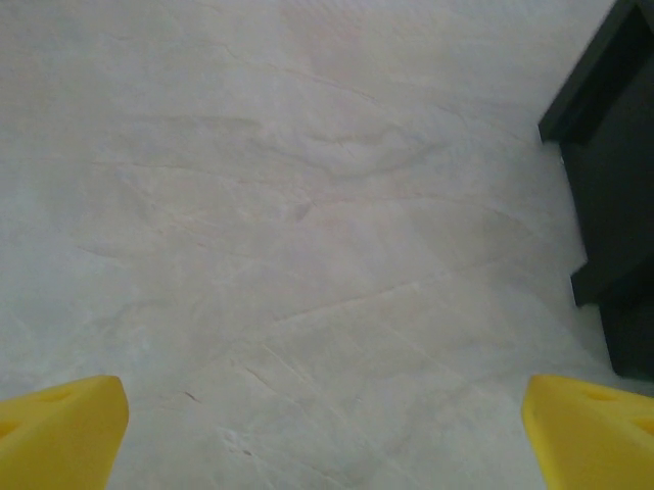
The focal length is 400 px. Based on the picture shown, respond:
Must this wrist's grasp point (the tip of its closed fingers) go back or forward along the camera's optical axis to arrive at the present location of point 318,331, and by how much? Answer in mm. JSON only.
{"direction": "forward", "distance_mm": 61}

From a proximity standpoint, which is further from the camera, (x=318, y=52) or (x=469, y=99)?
(x=318, y=52)

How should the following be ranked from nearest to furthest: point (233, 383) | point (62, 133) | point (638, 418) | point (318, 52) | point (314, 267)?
point (638, 418) < point (233, 383) < point (314, 267) < point (62, 133) < point (318, 52)

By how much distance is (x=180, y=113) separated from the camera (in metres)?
0.216

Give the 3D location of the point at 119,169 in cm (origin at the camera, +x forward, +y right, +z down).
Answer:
(19.5, -9.9, -3.7)

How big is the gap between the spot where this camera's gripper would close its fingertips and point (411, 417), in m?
0.060

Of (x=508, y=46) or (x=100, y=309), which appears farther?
(x=508, y=46)

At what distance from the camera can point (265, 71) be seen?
0.236 meters

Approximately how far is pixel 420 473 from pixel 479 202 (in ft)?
0.387

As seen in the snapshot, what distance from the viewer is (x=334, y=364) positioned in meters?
0.147

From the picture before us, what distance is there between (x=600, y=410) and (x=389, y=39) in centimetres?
24.4

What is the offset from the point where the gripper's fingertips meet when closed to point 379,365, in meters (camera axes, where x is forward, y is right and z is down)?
(0.054, 0.021, 0.009)

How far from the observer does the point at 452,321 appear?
156mm

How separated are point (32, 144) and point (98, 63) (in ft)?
0.226

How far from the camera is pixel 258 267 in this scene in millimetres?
168

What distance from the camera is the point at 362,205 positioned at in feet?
0.607

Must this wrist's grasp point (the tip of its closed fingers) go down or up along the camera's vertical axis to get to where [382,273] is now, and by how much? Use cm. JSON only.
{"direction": "up", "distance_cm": 2.4}

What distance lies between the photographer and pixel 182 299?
0.160m

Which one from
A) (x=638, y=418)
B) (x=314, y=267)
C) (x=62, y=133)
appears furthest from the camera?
(x=62, y=133)

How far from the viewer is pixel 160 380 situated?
0.143m

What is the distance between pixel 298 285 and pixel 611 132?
0.144 m

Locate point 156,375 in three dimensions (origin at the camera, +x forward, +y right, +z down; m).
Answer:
(0.144, -0.059, 0.047)

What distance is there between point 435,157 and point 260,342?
12.5 centimetres

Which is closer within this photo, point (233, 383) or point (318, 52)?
point (233, 383)

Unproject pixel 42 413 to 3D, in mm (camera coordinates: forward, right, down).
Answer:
(71, -50, 30)

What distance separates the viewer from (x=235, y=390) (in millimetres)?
142

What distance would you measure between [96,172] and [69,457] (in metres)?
0.155
